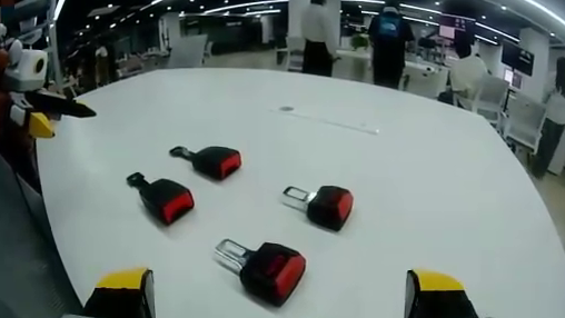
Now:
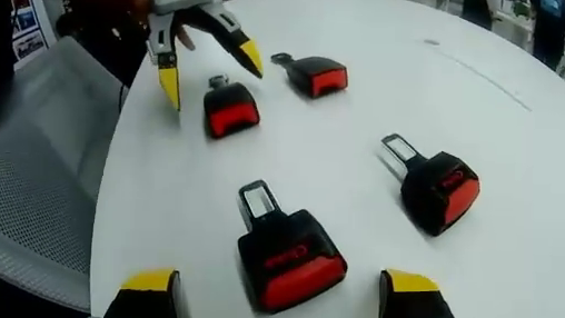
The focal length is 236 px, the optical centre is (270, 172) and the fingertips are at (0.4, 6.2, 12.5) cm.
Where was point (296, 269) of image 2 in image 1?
[282, 268]
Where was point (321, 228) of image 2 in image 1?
[281, 246]
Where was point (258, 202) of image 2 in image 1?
[235, 249]
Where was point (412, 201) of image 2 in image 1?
[316, 216]
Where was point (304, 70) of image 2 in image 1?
[210, 160]
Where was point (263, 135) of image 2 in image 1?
[199, 214]
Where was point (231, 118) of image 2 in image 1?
[176, 206]
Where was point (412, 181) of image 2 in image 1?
[312, 207]
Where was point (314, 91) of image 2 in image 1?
[222, 174]
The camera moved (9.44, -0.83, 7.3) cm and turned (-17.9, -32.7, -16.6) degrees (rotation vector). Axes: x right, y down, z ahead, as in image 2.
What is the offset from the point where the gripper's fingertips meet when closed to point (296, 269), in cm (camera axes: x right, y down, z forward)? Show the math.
Same point in image 1: (282, 268)
Lens distortion: small
With the camera's turn undone = (282, 268) rotated by (17.9, 32.7, 16.6) degrees = (407, 219)
Shift in x = 407 - 296 = 111 px
Pixels from centre = 407 - 270 = 137 px
Depth = (focal length * move right - pixels from centre * move ahead) / shift = (236 * 9.44 - 137 * 7.3) / 111 = (2227.84 - 1000.1) / 111 = 1227.74 / 111 = 11.1 cm
Right of the camera: about 1.3 cm
Down from the camera: about 4.8 cm
Offset = (right, down, depth) - fingertips = (1.3, 4.8, 11.1) - (0.4, 6.2, 12.5) = (0.9, -1.4, -1.4) cm
Is that point where the fingertips would close? maybe
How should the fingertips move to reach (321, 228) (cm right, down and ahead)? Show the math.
Same point in image 1: (281, 246)
Lens distortion: small
With the camera's turn undone = (281, 246) rotated by (17.9, 32.7, 16.6) degrees = (415, 197)
Shift in x = 415 - 321 = 94 px
Pixels from centre = 415 - 270 = 145 px
Depth = (focal length * move right - pixels from centre * move ahead) / shift = (236 * 9.44 - 145 * 7.3) / 94 = (2227.84 - 1058.5) / 94 = 1169.34 / 94 = 12.4 cm
Right of the camera = (x - centre x) * depth / focal length = (321 - 270) * 12.4 / 236 = 2.7 cm
Down from the camera = (y - centre y) * depth / focal length = (228 - 172) * 12.4 / 236 = 2.9 cm
Offset = (right, down, depth) - fingertips = (2.7, 2.9, 12.4) - (0.4, 6.2, 12.5) = (2.3, -3.3, -0.1) cm
Is that point where the fingertips would close? no
